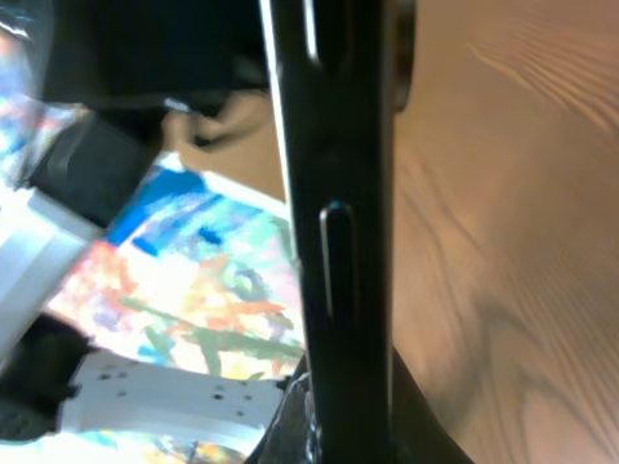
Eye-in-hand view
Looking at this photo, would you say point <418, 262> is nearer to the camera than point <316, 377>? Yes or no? No.
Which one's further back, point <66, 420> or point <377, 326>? point <66, 420>
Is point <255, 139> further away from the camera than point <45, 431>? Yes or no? Yes.
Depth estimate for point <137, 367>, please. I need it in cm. 41.8
